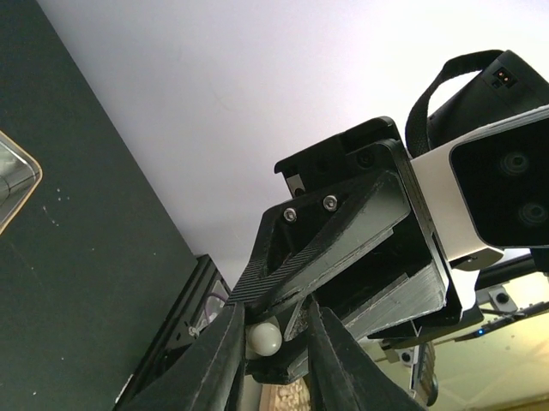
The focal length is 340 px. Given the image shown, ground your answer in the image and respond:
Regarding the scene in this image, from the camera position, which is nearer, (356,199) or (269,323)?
(269,323)

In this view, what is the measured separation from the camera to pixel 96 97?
63.0 cm

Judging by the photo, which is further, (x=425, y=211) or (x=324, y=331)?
(x=425, y=211)

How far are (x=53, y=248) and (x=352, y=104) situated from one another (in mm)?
548

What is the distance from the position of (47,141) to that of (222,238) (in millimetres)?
396

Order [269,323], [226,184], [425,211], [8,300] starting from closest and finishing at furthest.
[269,323] → [425,211] → [8,300] → [226,184]

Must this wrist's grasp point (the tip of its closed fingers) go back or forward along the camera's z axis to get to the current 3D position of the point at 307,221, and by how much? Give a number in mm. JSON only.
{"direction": "forward", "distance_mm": 54}

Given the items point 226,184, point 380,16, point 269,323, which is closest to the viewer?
point 269,323

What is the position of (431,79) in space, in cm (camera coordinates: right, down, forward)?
(29.0, -23.9, 62.0)

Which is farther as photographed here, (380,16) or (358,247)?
(380,16)

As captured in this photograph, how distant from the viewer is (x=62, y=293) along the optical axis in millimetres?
408

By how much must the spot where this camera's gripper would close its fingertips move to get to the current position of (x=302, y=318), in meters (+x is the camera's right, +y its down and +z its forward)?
(0.009, 0.008, 0.030)

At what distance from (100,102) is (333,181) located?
67.0cm

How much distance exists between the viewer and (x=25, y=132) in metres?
0.448

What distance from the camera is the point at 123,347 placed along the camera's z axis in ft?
1.519

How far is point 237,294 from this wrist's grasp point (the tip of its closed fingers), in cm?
1.8

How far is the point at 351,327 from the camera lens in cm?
10.8

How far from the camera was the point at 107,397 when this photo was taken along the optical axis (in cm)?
41.0

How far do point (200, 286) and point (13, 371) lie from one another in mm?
380

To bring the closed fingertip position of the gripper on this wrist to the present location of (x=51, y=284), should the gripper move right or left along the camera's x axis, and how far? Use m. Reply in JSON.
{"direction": "left", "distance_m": 0.270}

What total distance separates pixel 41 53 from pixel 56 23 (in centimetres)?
14.5

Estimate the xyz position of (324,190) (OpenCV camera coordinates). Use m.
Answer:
(0.022, -0.008, 0.151)

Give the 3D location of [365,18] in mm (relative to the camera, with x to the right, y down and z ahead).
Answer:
(161, -338, 595)

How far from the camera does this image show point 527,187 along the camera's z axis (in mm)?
111

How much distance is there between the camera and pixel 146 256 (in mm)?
585

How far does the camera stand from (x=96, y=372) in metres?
0.410

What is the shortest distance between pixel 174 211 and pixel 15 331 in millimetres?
430
